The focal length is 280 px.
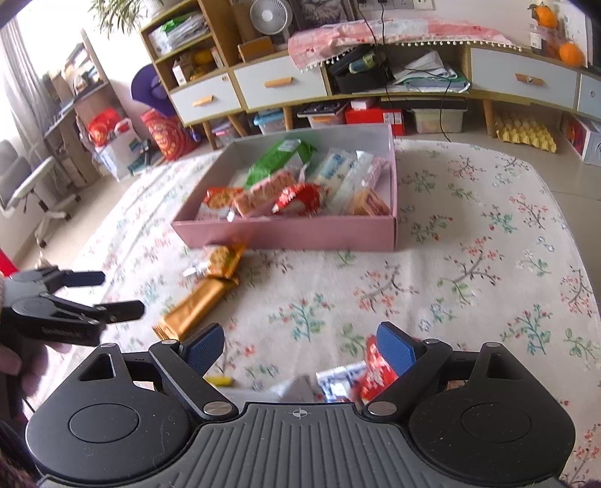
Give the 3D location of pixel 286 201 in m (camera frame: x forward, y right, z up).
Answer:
(0.260, -0.014, 0.054)

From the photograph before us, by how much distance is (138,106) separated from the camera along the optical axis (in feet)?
4.758

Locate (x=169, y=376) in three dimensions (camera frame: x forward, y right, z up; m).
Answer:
(0.068, -0.037, -0.033)

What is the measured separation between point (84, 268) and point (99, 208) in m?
1.524

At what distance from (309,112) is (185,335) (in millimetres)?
1064

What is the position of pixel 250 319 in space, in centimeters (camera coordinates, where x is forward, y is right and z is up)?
(25.5, -4.7, -5.6)

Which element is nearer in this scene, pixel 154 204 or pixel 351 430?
pixel 351 430

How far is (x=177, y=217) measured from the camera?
32.0 centimetres

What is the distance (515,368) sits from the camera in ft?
0.207

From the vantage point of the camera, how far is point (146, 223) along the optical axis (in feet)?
1.382

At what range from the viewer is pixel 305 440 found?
47 millimetres

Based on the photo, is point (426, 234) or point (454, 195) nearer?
point (426, 234)

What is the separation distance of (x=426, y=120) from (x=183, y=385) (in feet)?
3.796

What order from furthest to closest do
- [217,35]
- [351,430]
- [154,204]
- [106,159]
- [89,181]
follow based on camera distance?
[89,181], [106,159], [217,35], [154,204], [351,430]

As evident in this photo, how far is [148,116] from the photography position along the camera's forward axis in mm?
1276

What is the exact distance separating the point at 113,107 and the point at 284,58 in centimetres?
149.4

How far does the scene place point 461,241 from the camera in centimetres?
24.6

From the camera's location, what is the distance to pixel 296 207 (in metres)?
0.257

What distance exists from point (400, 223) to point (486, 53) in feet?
2.945

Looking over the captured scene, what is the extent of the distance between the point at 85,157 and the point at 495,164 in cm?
270.7

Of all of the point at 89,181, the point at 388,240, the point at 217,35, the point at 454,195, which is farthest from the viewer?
the point at 89,181

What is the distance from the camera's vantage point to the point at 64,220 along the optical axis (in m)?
1.650
